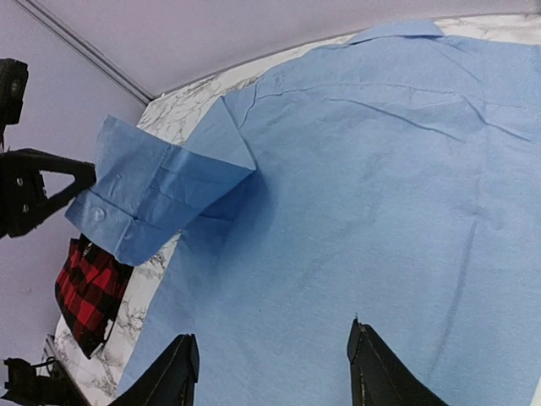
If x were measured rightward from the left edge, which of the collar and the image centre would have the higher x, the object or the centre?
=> the object
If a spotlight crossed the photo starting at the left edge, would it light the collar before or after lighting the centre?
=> after
